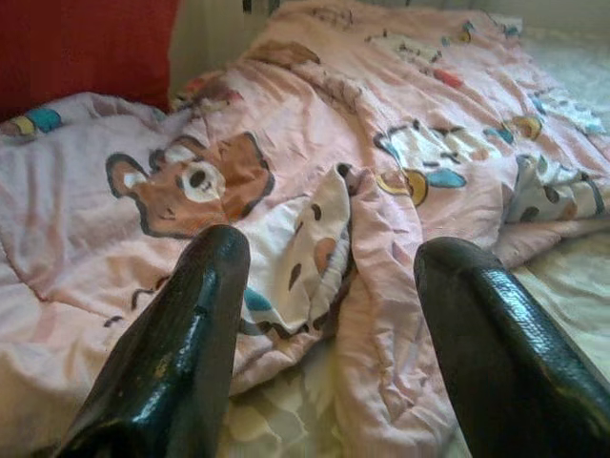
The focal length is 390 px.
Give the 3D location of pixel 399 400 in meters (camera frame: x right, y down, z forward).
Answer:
(0.065, 0.114, 0.254)

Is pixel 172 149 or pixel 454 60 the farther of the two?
pixel 454 60

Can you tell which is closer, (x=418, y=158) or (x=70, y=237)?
(x=70, y=237)

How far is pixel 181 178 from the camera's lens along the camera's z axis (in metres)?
0.43

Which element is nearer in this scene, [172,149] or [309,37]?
[172,149]

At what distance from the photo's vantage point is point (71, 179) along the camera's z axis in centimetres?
35.6

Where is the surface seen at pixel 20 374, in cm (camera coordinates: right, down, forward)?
(-14.1, 7.3, 19.1)

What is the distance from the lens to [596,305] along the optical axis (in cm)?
37.1

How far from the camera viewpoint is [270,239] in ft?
1.09

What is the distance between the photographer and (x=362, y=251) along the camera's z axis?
0.30 metres

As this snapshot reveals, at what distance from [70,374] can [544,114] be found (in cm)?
80.8

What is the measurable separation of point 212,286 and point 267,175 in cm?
39.8

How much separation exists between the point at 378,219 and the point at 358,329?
0.09 meters

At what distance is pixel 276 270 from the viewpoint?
12.16 inches

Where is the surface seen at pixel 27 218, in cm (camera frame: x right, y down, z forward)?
(-22.3, -0.9, 30.8)

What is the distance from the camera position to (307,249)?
305 mm

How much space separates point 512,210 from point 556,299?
10.4 centimetres

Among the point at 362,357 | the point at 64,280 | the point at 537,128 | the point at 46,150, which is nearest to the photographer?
the point at 362,357

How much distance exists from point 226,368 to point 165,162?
1.397ft

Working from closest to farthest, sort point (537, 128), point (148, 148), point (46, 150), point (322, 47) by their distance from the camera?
point (46, 150), point (148, 148), point (537, 128), point (322, 47)

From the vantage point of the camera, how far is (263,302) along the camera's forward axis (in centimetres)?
27.3

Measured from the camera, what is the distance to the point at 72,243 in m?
0.32

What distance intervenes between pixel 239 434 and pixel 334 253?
0.15m
